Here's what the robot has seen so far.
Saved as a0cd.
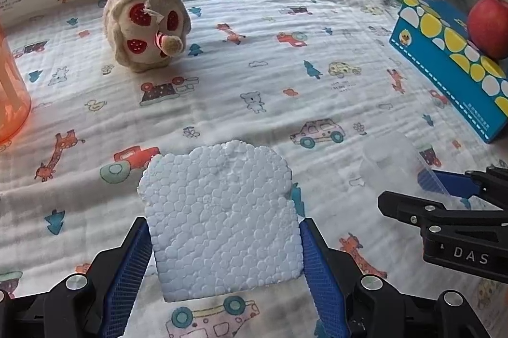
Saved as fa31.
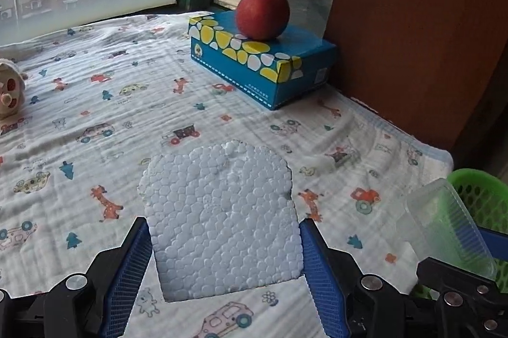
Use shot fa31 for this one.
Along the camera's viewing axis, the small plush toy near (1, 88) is 333 millimetres out.
